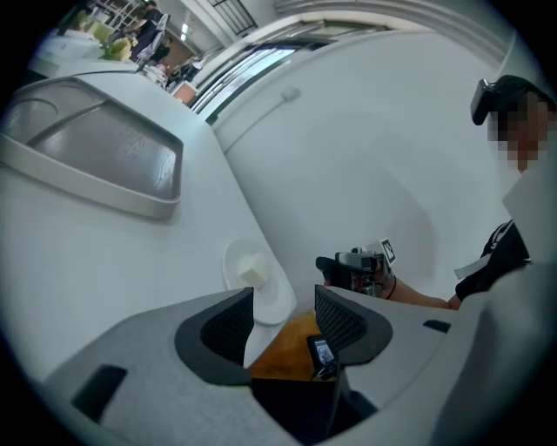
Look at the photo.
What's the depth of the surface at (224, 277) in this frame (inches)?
7.9 inches

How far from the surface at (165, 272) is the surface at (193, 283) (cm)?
4.1 centimeters

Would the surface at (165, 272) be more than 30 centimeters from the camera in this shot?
Nope

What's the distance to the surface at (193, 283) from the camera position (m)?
0.154 meters

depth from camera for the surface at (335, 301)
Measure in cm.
6.4 centimeters

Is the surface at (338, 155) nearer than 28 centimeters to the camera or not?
Nope

